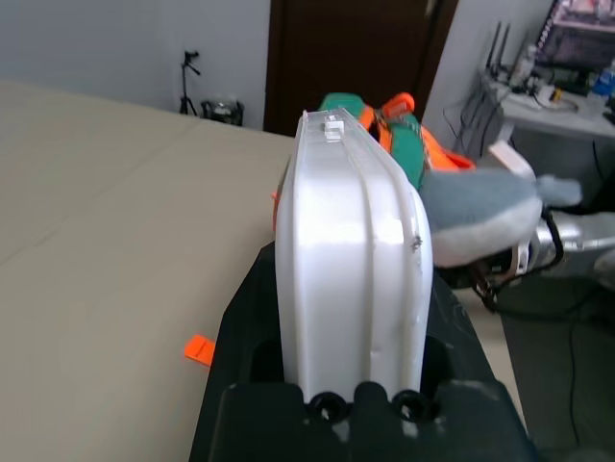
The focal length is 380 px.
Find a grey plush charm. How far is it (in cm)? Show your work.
Location: (483, 211)
Endpoints: (499, 170), (502, 250)
Apparent span = √((502 - 499)² + (250 - 170)²) = 80 px
Real span ≈ 5.6 cm
Distance from the camera = focal length × real span / apparent span = 380 × 5.6 / 80 = 26.6 cm
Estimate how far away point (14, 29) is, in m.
1.45
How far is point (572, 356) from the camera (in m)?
1.52
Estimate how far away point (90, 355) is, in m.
0.34
